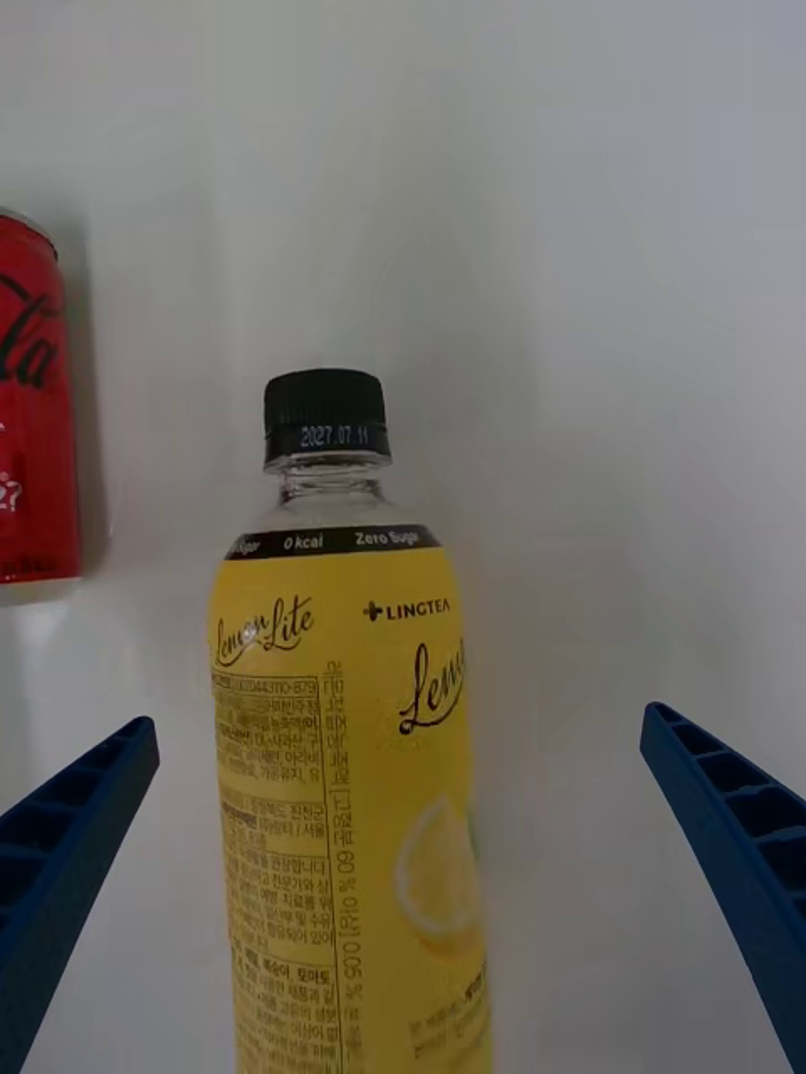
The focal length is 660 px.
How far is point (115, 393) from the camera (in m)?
0.209
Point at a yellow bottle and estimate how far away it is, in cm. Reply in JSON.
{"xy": [361, 772], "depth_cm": 13.6}
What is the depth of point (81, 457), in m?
0.210
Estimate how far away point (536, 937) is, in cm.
19.6
